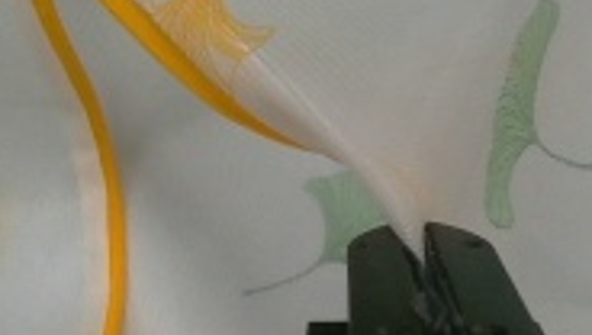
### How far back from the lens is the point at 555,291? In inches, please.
~8.7 inches.

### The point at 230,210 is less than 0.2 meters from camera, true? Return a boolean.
False

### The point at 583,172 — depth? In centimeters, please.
~24.1 centimeters.

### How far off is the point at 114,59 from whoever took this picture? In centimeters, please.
~24.4 centimeters.

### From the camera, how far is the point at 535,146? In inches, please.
~9.8 inches.

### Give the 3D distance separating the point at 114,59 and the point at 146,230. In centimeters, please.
~6.1 centimeters.

